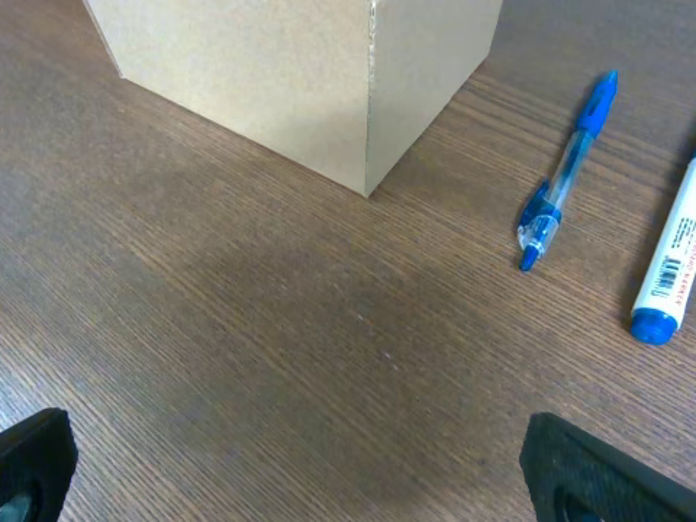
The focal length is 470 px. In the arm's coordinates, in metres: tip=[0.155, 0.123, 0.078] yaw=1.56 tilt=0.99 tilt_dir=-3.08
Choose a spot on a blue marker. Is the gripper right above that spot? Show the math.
Blue marker: at (660, 305)
Spot straight below the gripper: (324, 485)
Error right in the picture ≈ 0.130 m
Error up in the picture ≈ 0.060 m
Picture right, in the arm's axes = (cos(yaw), sin(yaw)) = (cos(1.56), sin(1.56)) = (0.011, 1.000)
Picture up, in the arm's axes = (-sin(yaw), cos(yaw)) = (-1.000, 0.011)
Move = error right × picture right + error up × picture up = 0.130 × (0.011, 1.000) + 0.060 × (-1.000, 0.011) = (-0.059, 0.131) m
Target = tip + move = (0.155, 0.123) + (-0.059, 0.131) = (0.096, 0.254) m
Distance to move = √((-0.059)² + 0.131²) = 0.144 m
Lined up (within 0.02 m)? 0.144 ≥ 0.02, so no
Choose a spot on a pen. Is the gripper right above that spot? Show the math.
Pen: at (541, 216)
Spot straight below the gripper: (324, 485)
Error right in the picture ≈ 0.101 m
Error up in the picture ≈ 0.110 m
Picture right, in the arm's axes = (cos(yaw), sin(yaw)) = (cos(1.56), sin(1.56)) = (0.011, 1.000)
Picture up, in the arm's axes = (-sin(yaw), cos(yaw)) = (-1.000, 0.011)
Move = error right × picture right + error up × picture up = 0.101 × (0.011, 1.000) + 0.110 × (-1.000, 0.011) = (-0.109, 0.102) m
Target = tip + move = (0.155, 0.123) + (-0.109, 0.102) = (0.046, 0.225) m
Distance to move = √((-0.109)² + 0.102²) = 0.149 m
Lined up (within 0.02 m)? 0.149 ≥ 0.02, so no
